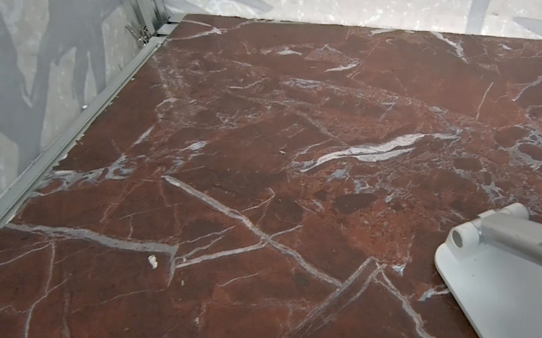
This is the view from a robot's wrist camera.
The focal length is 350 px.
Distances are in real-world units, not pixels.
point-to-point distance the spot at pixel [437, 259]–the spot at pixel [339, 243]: 0.057 m
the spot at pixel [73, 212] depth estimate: 0.247 m
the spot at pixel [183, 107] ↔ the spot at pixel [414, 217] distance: 0.205 m
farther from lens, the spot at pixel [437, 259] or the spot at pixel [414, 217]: the spot at pixel [414, 217]
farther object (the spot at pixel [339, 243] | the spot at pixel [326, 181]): the spot at pixel [326, 181]
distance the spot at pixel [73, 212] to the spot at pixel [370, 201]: 0.185 m
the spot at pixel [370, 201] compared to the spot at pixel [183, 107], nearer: the spot at pixel [370, 201]
